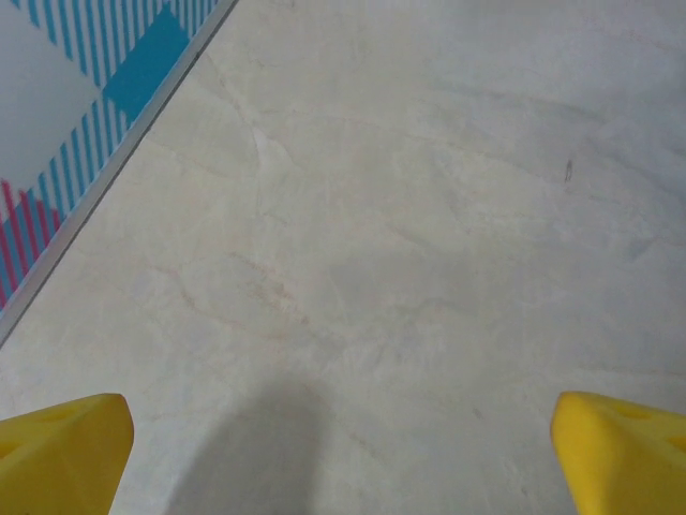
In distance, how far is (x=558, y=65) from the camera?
19.9 cm

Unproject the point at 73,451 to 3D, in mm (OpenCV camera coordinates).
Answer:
(-47, 34, 75)

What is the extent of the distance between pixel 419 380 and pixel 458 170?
9.5 cm

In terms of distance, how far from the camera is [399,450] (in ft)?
0.507

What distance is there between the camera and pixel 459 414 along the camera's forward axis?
15.4cm

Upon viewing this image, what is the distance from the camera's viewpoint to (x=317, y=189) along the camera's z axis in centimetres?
20.6

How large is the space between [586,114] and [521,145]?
0.032 m

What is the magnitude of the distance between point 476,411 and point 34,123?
30.3cm

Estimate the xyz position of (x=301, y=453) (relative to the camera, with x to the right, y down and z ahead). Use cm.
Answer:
(-1.4, 7.5, 16.2)

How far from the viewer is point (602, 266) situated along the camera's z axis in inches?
6.34

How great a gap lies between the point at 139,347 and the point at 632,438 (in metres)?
0.190

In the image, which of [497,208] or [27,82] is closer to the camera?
[497,208]

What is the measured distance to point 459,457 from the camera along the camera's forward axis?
149 millimetres

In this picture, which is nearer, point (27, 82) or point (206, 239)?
point (206, 239)

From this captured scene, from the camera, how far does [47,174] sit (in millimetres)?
281

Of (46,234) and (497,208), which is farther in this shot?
(46,234)

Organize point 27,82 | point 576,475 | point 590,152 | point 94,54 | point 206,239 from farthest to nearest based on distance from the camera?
point 94,54 > point 27,82 > point 206,239 > point 590,152 > point 576,475

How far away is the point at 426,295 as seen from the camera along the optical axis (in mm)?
173

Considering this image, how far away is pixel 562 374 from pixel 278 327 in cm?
11.2

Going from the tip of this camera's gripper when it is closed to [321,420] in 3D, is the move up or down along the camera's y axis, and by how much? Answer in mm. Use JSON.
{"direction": "down", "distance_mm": 28}

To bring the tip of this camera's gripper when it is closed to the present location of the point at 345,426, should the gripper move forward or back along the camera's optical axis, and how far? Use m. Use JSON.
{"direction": "forward", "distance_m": 0.069}

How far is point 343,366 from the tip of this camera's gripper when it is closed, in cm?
7.8

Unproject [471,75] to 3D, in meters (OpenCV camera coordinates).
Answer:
(0.067, -0.091, 0.209)

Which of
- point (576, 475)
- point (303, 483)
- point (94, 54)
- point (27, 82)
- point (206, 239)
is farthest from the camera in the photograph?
point (94, 54)

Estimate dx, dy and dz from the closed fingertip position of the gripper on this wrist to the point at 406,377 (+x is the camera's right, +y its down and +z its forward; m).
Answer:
(0.026, 0.011, 0.071)

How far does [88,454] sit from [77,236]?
18.8 cm

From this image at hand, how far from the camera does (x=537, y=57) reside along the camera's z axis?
0.204 m
